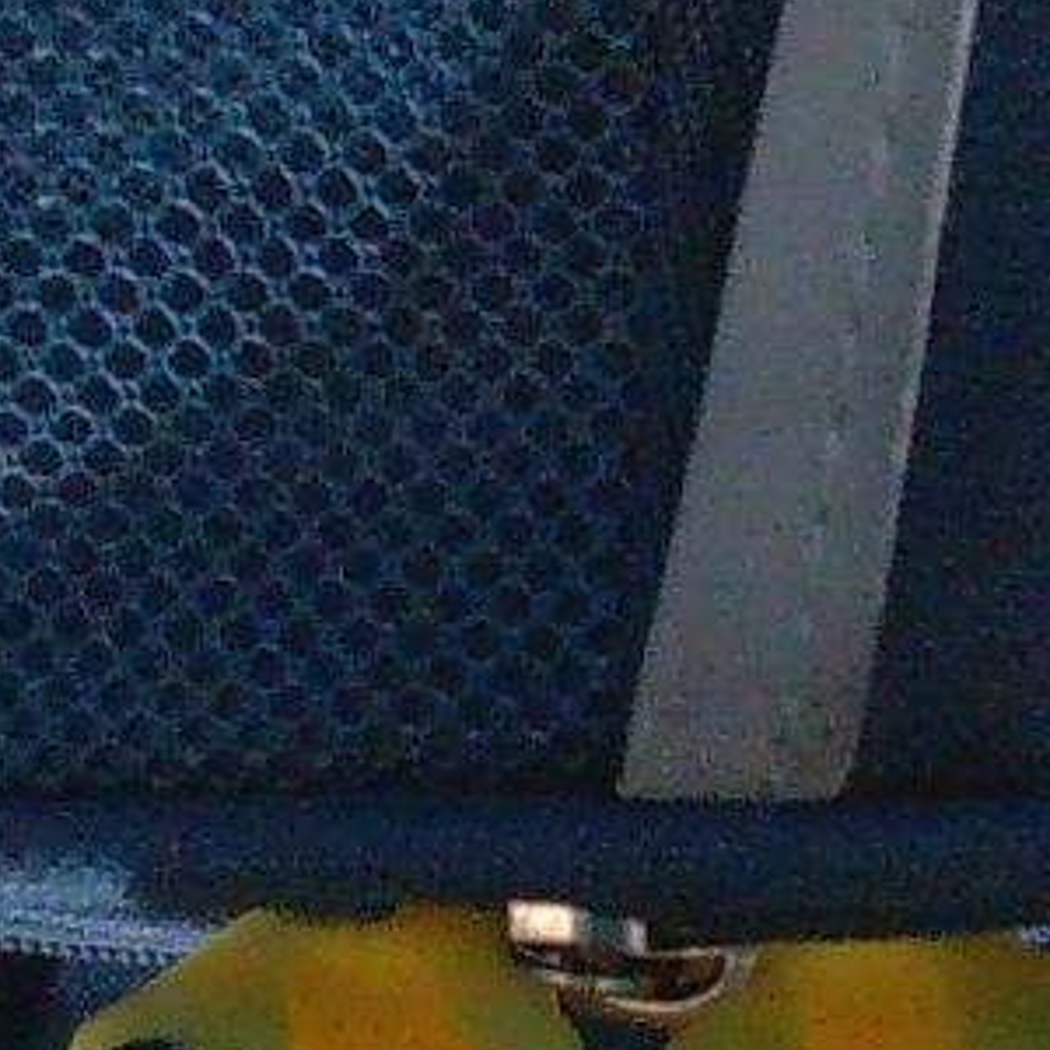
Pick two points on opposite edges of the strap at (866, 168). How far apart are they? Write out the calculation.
Actual size ≈ 1.1 cm
Edges: (758, 147), (947, 184)
Size in pixels = √((947 - 758)² + (184 - 147)²) = 193 px
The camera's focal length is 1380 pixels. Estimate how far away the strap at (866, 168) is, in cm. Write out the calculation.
Depth = focal length · actual size / size in pixels = 1380 · 1.1 / 193 = 7.9 cm
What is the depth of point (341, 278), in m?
0.083
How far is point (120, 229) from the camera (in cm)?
8.3
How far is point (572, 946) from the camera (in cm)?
7.2
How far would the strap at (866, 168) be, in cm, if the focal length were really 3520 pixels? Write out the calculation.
Depth = focal length · actual size / size in pixels = 3520 · 1.1 / 193 = 20.1 cm
